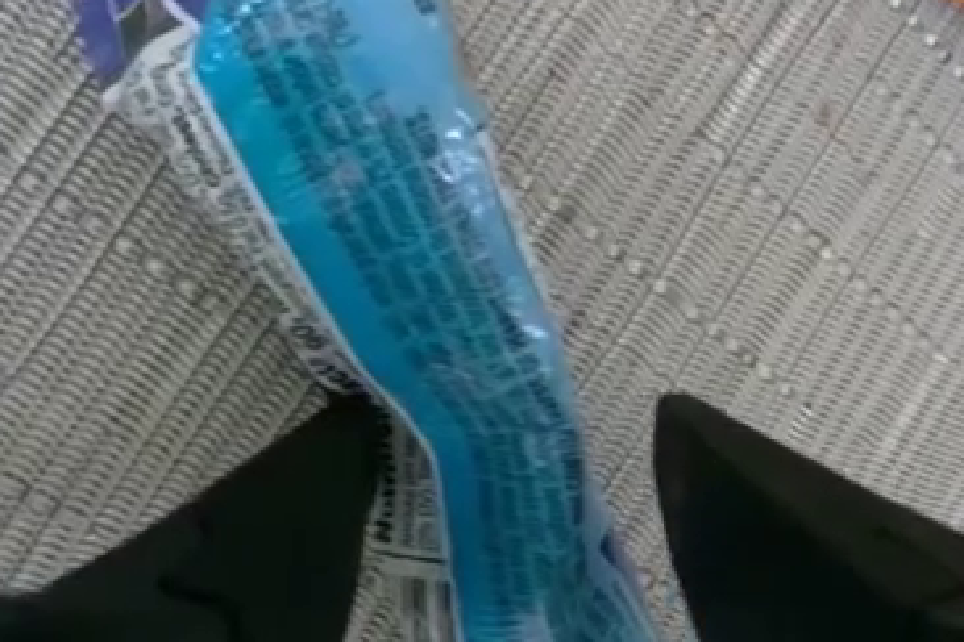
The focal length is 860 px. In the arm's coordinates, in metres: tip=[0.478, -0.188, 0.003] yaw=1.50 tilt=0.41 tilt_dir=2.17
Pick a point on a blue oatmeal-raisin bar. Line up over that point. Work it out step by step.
Blue oatmeal-raisin bar: pixel (377, 335)
Where the gripper would land: (517, 439)
Error right in the picture: about -0.022 m
Error up in the picture: about 0.016 m
Picture right, in the arm's axes = (cos(yaw), sin(yaw)) = (cos(1.50), sin(1.50)) = (0.071, 0.997)
Picture up, in the arm's axes = (-sin(yaw), cos(yaw)) = (-0.997, 0.071)
Move = error right * picture right + error up * picture up = -0.022 * (0.071, 0.997) + 0.016 * (-0.997, 0.071) = (-0.018, -0.021) m
Target = tip + move = (0.478, -0.188) + (-0.018, -0.021) = (0.460, -0.209) m
Length of the move = sqrt((-0.018)^2 + (-0.021)^2) = 0.028 m
Lined up to begin with (within 0.02 m)? 0.028 >= 0.02, so no
